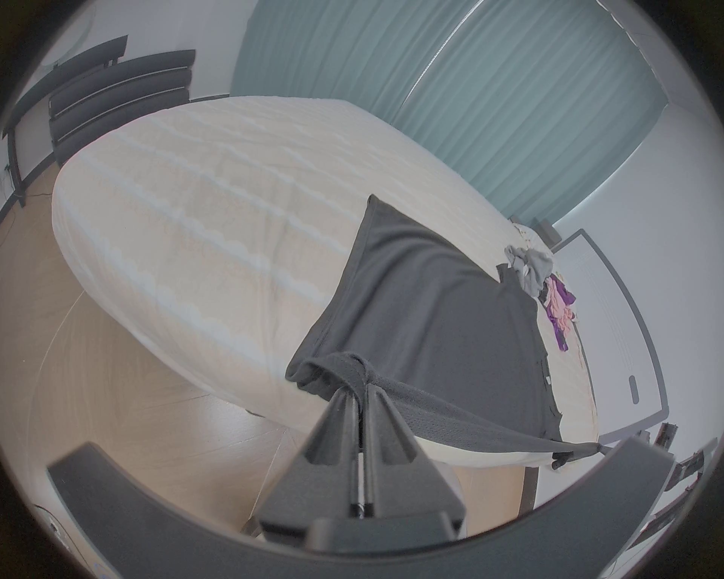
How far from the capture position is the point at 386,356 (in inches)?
7.62

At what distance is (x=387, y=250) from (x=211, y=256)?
0.714ft

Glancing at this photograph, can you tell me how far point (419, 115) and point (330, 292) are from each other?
173.4 centimetres

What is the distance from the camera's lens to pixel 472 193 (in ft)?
3.242

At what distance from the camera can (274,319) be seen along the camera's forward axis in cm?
16.3

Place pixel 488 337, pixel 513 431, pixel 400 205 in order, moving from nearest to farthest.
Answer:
1. pixel 513 431
2. pixel 488 337
3. pixel 400 205

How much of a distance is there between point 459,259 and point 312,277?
31.2cm

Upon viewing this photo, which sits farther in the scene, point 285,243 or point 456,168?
point 456,168

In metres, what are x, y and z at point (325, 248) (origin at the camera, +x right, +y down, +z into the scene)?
(-0.042, -0.050, 0.231)

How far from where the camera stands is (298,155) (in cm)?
31.6

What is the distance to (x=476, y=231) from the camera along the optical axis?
57.5cm

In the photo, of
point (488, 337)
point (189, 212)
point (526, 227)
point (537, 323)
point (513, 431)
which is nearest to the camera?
point (189, 212)

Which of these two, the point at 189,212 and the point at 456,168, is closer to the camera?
the point at 189,212

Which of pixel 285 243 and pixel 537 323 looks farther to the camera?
pixel 537 323

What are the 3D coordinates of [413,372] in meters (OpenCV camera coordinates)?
(0.058, 0.090, 0.199)

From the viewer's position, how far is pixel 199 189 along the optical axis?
0.595ft

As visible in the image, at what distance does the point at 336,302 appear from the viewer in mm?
201

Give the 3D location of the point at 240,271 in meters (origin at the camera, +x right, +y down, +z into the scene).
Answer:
(-0.113, -0.017, 0.166)

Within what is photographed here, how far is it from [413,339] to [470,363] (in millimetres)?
105

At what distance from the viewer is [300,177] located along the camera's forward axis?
28.2 centimetres

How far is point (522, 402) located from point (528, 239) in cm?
140.3

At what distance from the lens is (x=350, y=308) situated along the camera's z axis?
0.203m

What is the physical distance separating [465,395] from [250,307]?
10.25 inches
